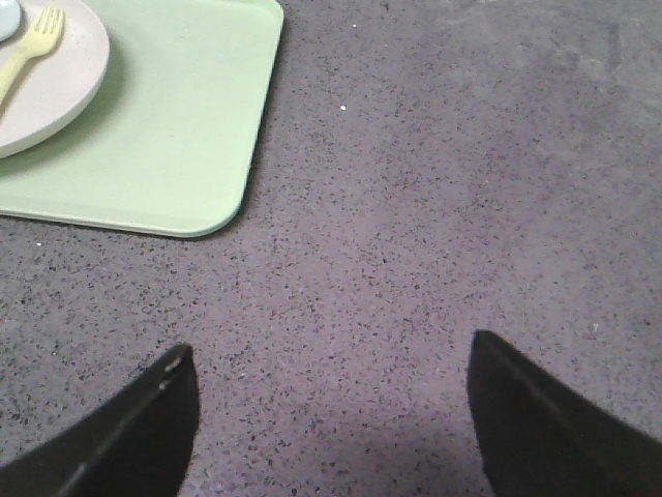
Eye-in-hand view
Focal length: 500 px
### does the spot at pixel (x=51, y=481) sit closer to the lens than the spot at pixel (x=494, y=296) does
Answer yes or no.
Yes.

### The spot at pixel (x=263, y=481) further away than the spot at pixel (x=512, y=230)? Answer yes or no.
No.

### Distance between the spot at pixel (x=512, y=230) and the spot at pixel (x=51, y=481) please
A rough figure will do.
325 millimeters.

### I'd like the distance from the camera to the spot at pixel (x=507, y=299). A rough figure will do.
316 millimeters.

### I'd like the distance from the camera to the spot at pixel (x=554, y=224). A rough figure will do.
353 millimeters.

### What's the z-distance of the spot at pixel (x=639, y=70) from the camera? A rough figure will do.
459 millimeters.

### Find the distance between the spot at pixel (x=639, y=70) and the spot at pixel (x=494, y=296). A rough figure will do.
292 millimeters.

